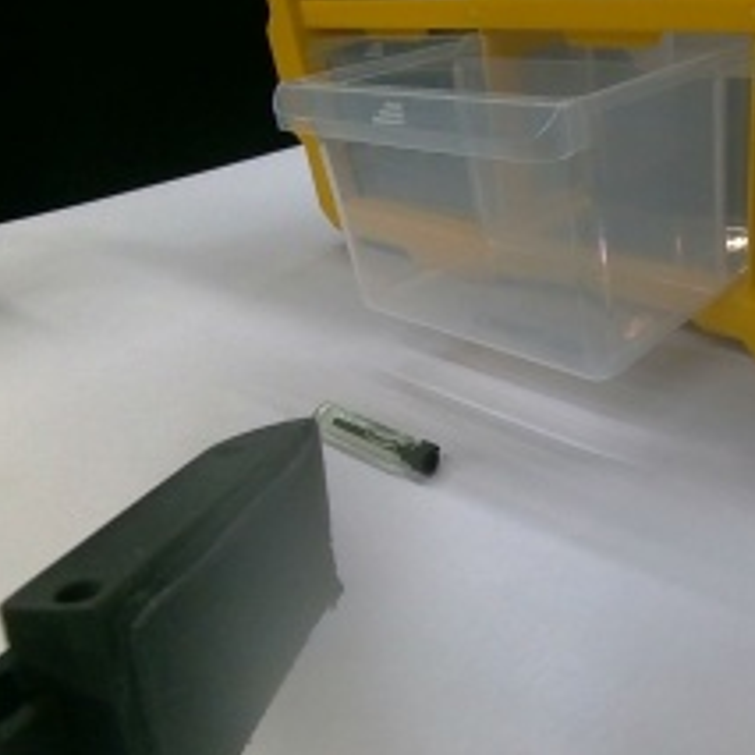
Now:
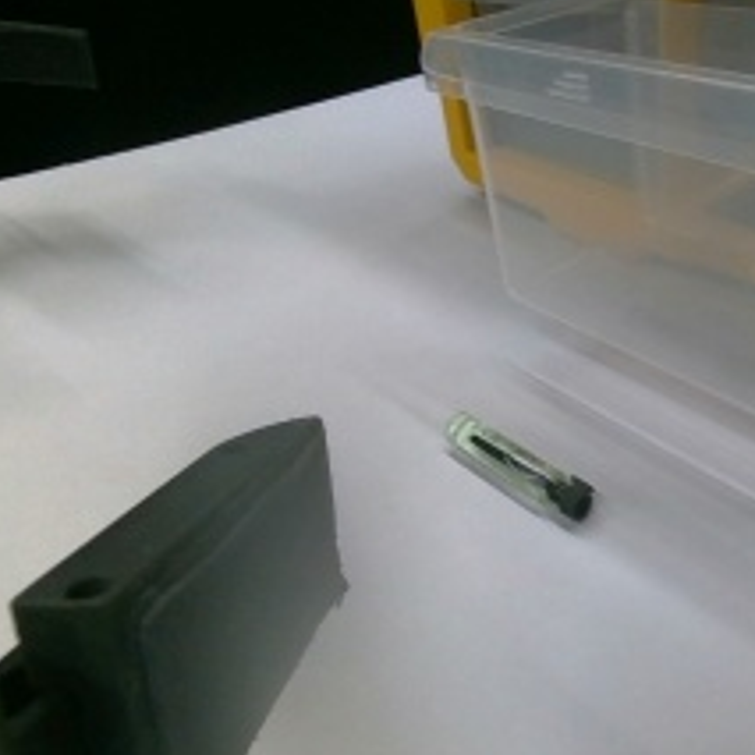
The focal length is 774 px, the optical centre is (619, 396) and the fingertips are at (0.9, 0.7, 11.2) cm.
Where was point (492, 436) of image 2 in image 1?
[353, 417]
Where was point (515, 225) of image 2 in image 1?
[379, 258]
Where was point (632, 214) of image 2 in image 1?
[476, 239]
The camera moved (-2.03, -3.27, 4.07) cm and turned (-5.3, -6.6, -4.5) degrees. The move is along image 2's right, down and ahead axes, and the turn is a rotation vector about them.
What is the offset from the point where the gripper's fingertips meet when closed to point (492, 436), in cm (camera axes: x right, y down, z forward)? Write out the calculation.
Match in image 1: (353, 417)
Lens distortion: small
Without the rotation = (353, 417) rotated by (5.3, 6.6, 4.5) degrees = (451, 329)
Shift in y = 329 - 436 = -107 px
Pixels from centre = 329 - 396 = -67 px
Depth = (focal length × move down - pixels from centre × move ahead) / shift = (774 × (-3.27) - (-67) × 4.07) / (-107) = (-2530.98 - (-272.69)) / (-107) = -2258.29 / (-107) = 21.1 cm
Right of the camera = (x - centre x) × depth / focal length = (492 - 619) × 21.1 / 774 = -3.5 cm
Down from the camera = (y - centre y) × depth / focal length = (436 - 396) × 21.1 / 774 = 1.1 cm
From the fingertips = (right, down, depth) - fingertips = (-3.5, 1.1, 21.1) - (0.9, 0.7, 11.2) = (-4.4, 0.4, 9.9) cm
If I closed now, would that point be between the fingertips? no
